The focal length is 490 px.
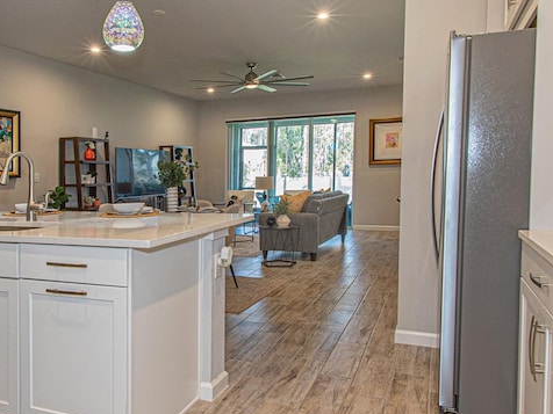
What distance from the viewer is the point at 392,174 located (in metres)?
10.0

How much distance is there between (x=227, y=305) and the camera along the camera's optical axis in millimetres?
4295

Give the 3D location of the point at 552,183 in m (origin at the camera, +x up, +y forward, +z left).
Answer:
(0.10, 2.16, -1.15)

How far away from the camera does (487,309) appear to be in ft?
7.25

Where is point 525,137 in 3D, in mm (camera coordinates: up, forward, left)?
(293, 2184, -1050)

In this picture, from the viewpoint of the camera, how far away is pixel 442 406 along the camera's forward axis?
2.28 m

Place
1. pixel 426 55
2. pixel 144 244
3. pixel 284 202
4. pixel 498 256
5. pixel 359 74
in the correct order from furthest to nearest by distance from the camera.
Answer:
pixel 359 74, pixel 284 202, pixel 426 55, pixel 498 256, pixel 144 244

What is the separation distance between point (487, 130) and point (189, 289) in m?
1.51

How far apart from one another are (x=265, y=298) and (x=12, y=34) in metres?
4.25

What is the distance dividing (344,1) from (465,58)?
297cm

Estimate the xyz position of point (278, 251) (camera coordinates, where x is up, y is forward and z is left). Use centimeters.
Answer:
(-61, 677, -2)

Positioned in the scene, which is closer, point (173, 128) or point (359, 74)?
point (359, 74)

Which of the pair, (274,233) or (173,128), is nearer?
(274,233)

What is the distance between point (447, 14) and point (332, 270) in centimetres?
337

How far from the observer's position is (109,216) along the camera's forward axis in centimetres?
284

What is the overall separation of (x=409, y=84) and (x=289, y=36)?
310cm

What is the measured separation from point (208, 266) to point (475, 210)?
1.26 metres

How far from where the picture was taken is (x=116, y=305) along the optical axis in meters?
1.85

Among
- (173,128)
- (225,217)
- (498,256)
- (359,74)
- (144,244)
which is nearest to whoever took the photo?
(144,244)

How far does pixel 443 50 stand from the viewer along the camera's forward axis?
10.8ft

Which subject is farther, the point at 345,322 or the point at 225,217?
the point at 345,322

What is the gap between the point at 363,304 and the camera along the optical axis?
4.46 m

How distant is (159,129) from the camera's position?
32.1 ft
